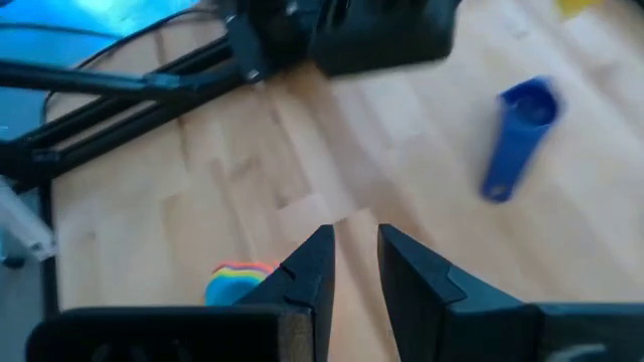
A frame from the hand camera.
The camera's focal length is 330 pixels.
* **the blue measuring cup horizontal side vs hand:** Right.
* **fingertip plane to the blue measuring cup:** 0.215m.
